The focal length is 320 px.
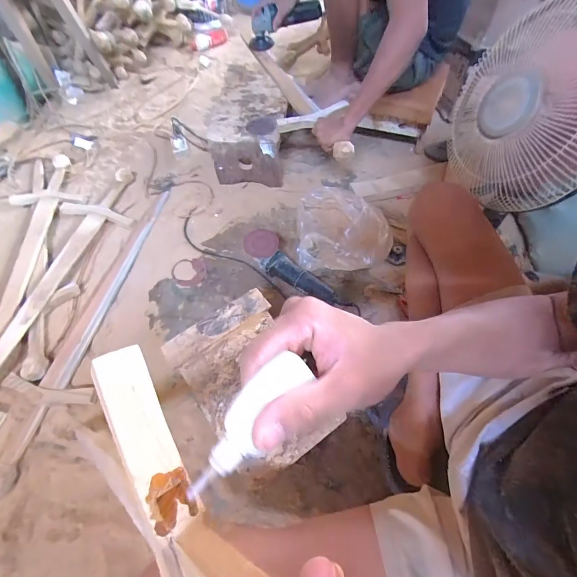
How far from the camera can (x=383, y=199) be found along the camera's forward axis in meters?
1.042

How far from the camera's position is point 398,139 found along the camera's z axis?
3.805ft

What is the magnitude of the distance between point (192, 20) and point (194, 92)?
61.2 centimetres

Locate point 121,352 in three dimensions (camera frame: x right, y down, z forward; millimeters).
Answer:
(-102, 39, 194)

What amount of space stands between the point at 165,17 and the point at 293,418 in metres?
2.118

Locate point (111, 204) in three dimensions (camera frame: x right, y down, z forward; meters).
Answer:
(-0.599, -0.285, 1.072)

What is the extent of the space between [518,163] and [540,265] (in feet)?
1.469

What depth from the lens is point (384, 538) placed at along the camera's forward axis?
386mm

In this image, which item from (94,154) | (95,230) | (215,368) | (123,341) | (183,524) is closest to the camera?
(183,524)

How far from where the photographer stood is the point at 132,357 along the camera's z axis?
19.6cm

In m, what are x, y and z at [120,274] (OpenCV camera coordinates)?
(-0.535, -0.045, 1.004)

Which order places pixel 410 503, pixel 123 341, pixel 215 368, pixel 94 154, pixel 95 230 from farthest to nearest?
1. pixel 94 154
2. pixel 95 230
3. pixel 123 341
4. pixel 215 368
5. pixel 410 503

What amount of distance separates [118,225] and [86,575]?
896mm

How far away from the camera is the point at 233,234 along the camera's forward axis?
1.048m

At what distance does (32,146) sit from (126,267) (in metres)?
0.791

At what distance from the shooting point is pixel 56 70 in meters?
1.444

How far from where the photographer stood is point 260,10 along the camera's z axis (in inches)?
45.93

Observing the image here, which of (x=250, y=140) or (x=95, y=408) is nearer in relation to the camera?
(x=95, y=408)

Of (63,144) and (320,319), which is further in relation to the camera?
(63,144)

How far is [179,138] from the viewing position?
1184 millimetres

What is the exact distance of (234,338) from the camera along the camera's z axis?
669 millimetres

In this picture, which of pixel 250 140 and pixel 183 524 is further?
pixel 250 140

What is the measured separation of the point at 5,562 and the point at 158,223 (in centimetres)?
85.7
